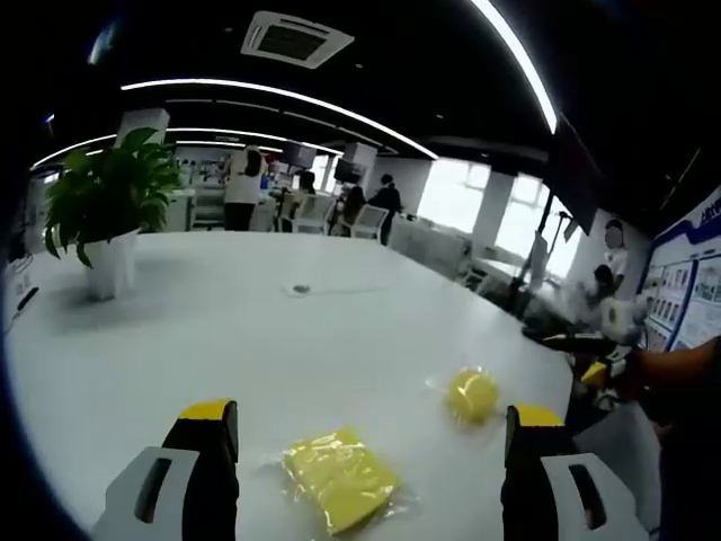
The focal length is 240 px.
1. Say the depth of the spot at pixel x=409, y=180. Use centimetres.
Roughly 577.8 cm.
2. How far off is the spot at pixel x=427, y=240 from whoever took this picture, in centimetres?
Estimated at 123.5 cm.
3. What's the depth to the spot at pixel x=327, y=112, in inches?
Looks like 152.1 in.
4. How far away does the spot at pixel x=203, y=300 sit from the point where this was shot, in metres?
It's roughly 0.374 m from the lens.
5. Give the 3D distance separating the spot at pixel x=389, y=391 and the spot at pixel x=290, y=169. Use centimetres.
Straight line: 348.6 cm.
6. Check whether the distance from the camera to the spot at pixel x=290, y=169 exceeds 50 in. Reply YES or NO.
YES
